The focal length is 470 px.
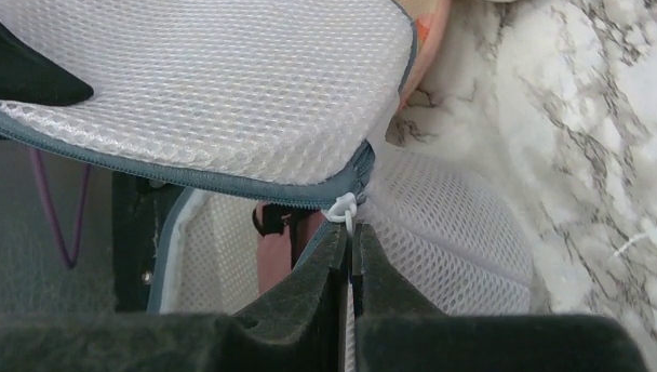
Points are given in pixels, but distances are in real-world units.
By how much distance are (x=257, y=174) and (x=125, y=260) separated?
386 mm

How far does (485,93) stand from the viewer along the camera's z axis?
324mm

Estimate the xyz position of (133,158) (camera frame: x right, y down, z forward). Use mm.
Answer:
(-54, -8, 136)

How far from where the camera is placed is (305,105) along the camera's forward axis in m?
0.153

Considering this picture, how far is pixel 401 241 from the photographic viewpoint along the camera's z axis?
6.25 inches

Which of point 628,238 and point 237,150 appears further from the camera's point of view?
point 628,238

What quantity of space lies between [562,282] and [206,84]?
229mm

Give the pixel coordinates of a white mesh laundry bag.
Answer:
(214, 52)

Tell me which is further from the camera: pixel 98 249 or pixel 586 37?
pixel 98 249

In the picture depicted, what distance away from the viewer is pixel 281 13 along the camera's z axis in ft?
0.576

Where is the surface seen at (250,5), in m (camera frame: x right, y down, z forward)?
(-0.029, -0.067, 0.176)

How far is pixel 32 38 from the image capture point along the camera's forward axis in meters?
0.155

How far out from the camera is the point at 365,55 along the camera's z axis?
17.0 centimetres

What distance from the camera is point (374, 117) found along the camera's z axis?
0.157m

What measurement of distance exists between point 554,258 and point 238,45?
220 millimetres

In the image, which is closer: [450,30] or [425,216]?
[425,216]

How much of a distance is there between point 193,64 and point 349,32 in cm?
5.8

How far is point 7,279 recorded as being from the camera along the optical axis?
0.583 m
